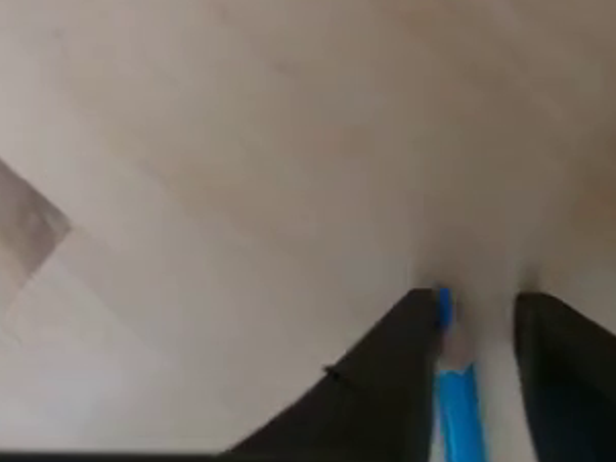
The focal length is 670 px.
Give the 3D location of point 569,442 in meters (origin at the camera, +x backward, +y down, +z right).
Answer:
(-0.076, 0.025, 0.031)

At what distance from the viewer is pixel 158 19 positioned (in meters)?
0.094

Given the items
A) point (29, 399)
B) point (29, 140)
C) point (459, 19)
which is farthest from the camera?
point (29, 399)

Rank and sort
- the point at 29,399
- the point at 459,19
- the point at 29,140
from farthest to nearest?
the point at 29,399, the point at 29,140, the point at 459,19

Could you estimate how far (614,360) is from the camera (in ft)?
0.236

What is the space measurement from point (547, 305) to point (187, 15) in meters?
0.065

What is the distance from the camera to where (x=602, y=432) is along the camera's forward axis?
6.6 centimetres

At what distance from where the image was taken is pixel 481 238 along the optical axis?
0.317ft

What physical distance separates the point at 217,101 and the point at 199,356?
1.71 inches

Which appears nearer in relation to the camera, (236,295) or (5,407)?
(236,295)

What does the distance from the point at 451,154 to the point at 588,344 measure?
0.106 ft

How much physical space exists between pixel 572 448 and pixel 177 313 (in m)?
0.064

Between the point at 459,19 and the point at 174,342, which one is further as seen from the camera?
the point at 174,342

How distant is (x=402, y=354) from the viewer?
78 mm

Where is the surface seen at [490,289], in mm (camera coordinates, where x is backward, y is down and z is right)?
(-100, 9, 28)

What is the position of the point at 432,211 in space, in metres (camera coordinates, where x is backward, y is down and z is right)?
(-0.097, -0.003, 0.019)

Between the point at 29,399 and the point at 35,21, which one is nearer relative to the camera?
the point at 35,21

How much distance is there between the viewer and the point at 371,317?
0.348 feet

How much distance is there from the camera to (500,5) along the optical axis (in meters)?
0.082

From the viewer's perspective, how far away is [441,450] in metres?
0.111

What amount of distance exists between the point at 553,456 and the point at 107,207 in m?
0.073

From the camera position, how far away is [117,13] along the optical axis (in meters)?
0.095
